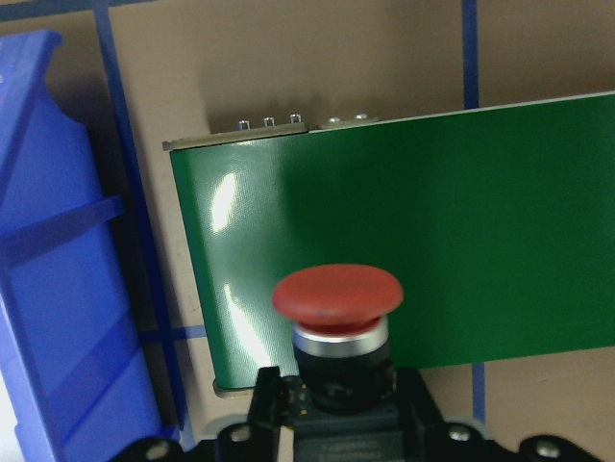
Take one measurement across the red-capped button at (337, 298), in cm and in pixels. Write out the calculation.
Physical size ~ 4.4 cm
Edge pixels: (273, 298), (402, 298)
Apparent size = 402 - 273 = 129 px
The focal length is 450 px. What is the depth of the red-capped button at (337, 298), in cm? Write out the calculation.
Distance from the camera = focal length * physical size / apparent size = 450 * 4.4 / 129 = 15.3 cm
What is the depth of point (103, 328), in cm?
29.0
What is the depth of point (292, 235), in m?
0.256
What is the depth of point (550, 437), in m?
0.104
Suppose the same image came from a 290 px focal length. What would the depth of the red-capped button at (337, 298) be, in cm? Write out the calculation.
Distance from the camera = focal length * physical size / apparent size = 290 * 4.4 / 129 = 9.9 cm
